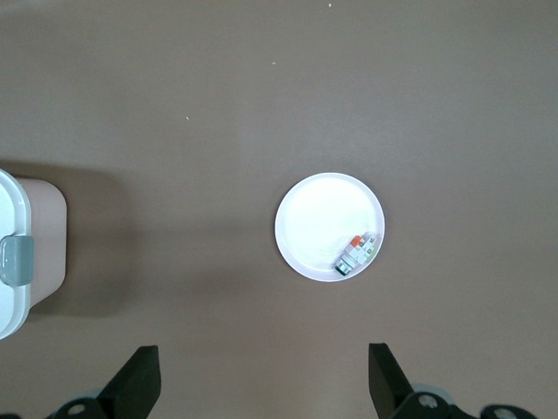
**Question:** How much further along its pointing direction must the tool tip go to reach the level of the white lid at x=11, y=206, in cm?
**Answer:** About 29 cm.

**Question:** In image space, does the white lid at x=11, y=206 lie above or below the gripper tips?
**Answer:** Above.

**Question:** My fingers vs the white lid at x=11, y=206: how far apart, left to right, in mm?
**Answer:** 337 mm left.

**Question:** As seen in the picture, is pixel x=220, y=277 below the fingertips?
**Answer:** No.

